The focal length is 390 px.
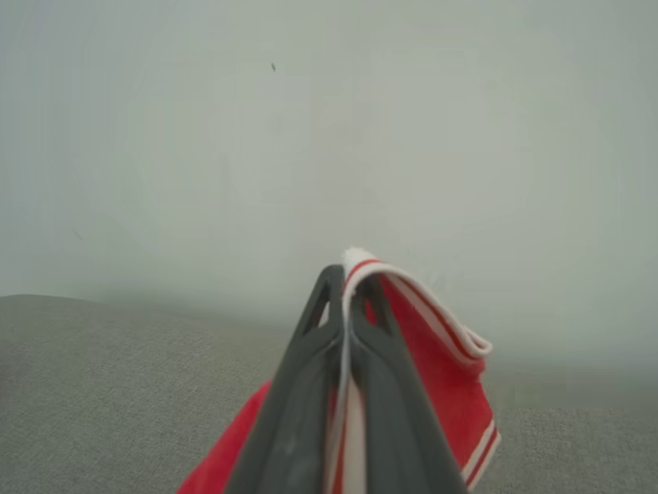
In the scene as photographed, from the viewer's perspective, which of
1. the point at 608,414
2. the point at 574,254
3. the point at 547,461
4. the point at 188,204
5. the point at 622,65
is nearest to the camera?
the point at 547,461

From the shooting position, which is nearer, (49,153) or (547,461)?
(547,461)

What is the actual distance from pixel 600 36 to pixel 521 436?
30.8 centimetres

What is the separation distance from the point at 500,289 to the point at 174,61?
421 mm

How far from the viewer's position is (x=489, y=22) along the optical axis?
319mm

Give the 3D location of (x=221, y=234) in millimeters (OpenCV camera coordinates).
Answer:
(-132, -15, 506)

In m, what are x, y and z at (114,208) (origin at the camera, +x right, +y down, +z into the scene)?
(-0.284, -0.051, 0.553)

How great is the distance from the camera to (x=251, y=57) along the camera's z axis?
40.5 centimetres

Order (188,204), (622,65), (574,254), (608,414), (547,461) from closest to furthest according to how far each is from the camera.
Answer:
(547,461)
(608,414)
(622,65)
(574,254)
(188,204)

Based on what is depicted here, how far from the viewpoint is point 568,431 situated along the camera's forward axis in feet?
0.802

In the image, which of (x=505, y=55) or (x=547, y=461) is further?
(x=505, y=55)

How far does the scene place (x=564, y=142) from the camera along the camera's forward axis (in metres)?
0.330

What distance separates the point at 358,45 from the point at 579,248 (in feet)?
0.922

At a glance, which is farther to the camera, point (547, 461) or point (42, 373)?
point (42, 373)

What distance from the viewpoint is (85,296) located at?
25.54 inches

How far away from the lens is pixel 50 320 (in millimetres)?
413

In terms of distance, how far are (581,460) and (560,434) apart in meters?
0.021

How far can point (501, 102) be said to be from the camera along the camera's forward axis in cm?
33.8

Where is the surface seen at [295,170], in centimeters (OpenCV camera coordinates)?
(-3.4, -8.3, 43.5)

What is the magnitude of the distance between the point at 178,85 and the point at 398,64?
0.242m

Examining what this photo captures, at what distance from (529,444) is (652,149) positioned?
0.262 meters

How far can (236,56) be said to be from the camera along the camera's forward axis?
1.347 feet

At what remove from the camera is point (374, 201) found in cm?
41.6
